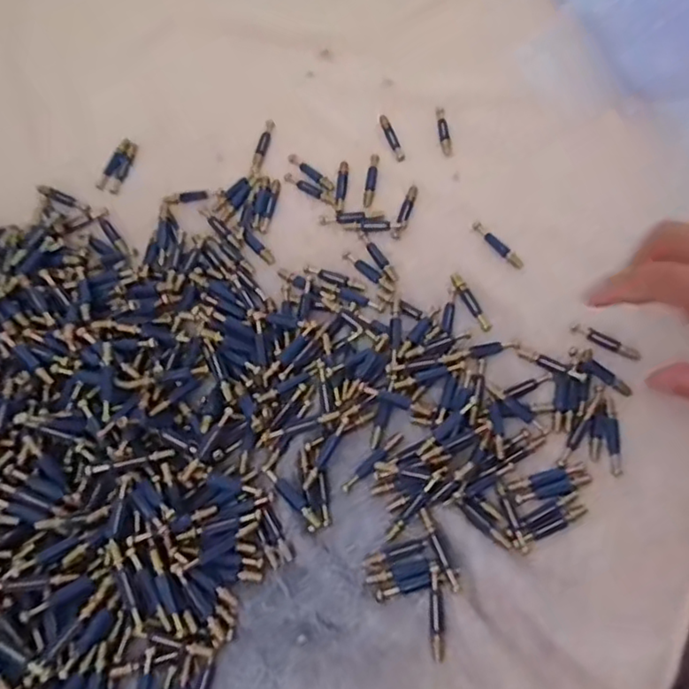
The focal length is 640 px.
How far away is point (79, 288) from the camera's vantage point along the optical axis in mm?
391

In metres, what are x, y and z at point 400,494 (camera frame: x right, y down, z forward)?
(0.030, 0.074, 0.330)

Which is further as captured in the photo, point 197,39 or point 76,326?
point 197,39

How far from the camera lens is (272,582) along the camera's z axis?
32.4cm

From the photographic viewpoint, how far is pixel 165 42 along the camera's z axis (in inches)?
19.13

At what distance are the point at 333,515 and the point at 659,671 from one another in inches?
6.40

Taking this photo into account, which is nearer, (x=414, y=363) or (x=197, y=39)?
(x=414, y=363)

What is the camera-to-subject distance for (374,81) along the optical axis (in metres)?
0.446

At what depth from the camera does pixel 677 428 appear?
0.324 metres

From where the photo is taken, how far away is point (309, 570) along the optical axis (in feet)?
1.059

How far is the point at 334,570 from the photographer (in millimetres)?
320

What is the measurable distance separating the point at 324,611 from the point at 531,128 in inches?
12.37

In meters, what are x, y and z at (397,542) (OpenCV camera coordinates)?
(0.028, 0.094, 0.322)

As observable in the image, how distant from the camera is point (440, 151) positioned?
416 millimetres

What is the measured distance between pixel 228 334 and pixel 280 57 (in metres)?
0.230

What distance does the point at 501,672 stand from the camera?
29.1 centimetres

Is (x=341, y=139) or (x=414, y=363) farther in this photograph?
(x=341, y=139)

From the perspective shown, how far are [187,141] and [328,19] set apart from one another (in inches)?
5.82

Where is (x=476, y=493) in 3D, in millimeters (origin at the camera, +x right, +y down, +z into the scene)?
(67, 73, 324)

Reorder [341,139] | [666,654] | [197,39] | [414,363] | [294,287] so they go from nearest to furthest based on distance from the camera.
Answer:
[666,654], [414,363], [294,287], [341,139], [197,39]

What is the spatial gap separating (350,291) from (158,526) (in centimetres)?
15.6

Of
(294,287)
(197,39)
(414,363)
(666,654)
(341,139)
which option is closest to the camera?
(666,654)

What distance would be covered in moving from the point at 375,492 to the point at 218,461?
3.19 inches
